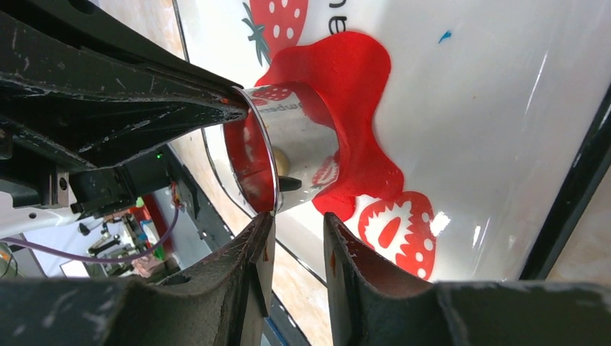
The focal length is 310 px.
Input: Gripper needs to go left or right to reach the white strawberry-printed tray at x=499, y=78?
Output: right
